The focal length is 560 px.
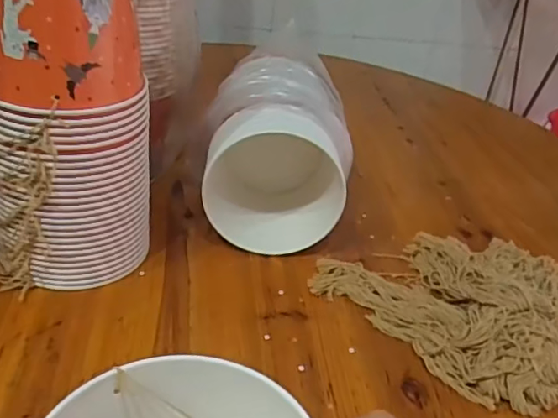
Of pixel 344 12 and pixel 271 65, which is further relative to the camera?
pixel 344 12

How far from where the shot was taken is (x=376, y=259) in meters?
0.72

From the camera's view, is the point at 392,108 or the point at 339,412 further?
the point at 392,108

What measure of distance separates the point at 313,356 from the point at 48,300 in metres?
0.28

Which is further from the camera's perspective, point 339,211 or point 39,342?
point 339,211

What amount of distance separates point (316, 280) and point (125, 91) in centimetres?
29.5

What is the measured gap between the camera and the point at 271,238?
68.3 centimetres

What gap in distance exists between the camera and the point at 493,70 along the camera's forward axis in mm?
1685

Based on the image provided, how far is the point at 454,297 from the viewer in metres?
0.62

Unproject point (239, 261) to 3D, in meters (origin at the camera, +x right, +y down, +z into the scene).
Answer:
(-0.047, 0.063, 0.679)

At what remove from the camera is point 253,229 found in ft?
2.22

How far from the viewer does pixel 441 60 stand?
165.9cm

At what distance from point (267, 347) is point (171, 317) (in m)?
0.11

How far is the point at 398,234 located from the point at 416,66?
1020 mm

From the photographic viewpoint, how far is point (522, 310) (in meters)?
0.58

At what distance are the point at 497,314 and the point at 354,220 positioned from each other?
0.27 meters

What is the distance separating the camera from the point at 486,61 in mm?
1670

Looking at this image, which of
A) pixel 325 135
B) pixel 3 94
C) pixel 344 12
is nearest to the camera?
pixel 3 94

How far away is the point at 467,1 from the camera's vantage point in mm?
1566

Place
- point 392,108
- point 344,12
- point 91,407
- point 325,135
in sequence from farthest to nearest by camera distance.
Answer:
point 344,12 → point 392,108 → point 325,135 → point 91,407

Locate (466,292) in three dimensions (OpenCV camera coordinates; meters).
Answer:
(0.202, 0.090, 0.607)

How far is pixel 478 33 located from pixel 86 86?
1402 millimetres

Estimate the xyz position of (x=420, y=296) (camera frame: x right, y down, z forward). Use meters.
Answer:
(0.157, 0.097, 0.624)
